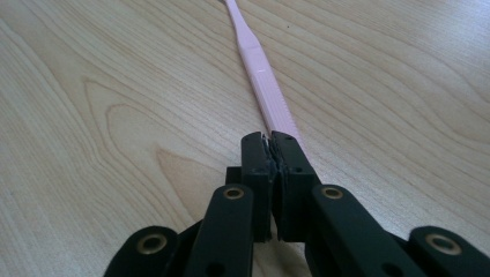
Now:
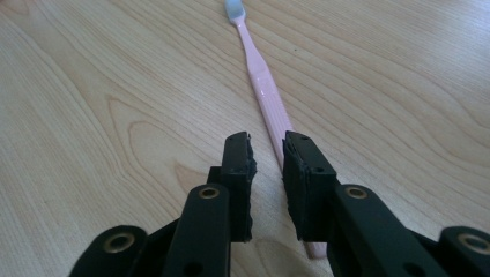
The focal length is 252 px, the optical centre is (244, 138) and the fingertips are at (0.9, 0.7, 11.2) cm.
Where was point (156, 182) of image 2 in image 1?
[136, 169]
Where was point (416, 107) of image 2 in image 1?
[418, 85]
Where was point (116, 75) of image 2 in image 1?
[93, 56]
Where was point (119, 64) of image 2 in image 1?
[97, 44]
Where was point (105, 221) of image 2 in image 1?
[79, 212]
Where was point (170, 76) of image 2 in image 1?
[152, 56]
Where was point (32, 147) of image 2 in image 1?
[0, 134]
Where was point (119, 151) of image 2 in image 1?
[96, 137]
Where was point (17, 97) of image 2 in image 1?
out of view
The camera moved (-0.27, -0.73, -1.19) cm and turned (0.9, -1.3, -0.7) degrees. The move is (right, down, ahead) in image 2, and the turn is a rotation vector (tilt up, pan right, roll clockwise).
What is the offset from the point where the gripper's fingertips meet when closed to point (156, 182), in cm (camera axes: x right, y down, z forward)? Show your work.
Match in image 1: (136, 169)
Lens distortion: small
Corrected for the turn = (136, 169) rotated by (-0.9, 1.3, 0.7) degrees = (142, 171)
Disparity in x = 142 − 156 = -14 px
Pixels from centre = 142 − 244 = -102 px
Depth = (focal length × move right − pixels from centre × move ahead) / disparity = (252 × (-0.27) − (-102) × (-1.19)) / (-14) = (-68.04 − 121.38) / (-14) = -189.42 / (-14) = 13.5 cm
Right of the camera = (x − centre x) × depth / focal length = (156 − 244) × 13.5 / 252 = -4.7 cm
Down from the camera = (y − centre y) × depth / focal length = (182 − 138) × 13.5 / 252 = 2.4 cm
Offset = (right, down, depth) − fingertips = (-4.7, 2.4, 13.5) − (0.9, 0.7, 11.2) = (-5.6, 1.7, 2.3) cm
Between the fingers? no
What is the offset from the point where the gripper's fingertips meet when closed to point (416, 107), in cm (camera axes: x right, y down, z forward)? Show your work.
Match in image 1: (418, 85)
Lens distortion: small
Corrected for the turn = (418, 85) rotated by (-0.9, 1.3, 0.7) degrees = (427, 90)
Disparity in y = 90 − 107 = -17 px
Pixels from centre = 90 − 138 = -48 px
Depth = (focal length × move down − pixels from centre × move ahead) / disparity = (252 × (-0.73) − (-48) × (-1.19)) / (-17) = (-183.96 − 57.12) / (-17) = -241.08 / (-17) = 14.2 cm
Right of the camera = (x − centre x) × depth / focal length = (416 − 244) × 14.2 / 252 = 9.7 cm
Down from the camera = (y − centre y) × depth / focal length = (107 − 138) × 14.2 / 252 = -1.7 cm
Offset = (right, down, depth) − fingertips = (9.7, -1.7, 14.2) − (0.9, 0.7, 11.2) = (8.8, -2.4, 3.0) cm
Between the fingers? no
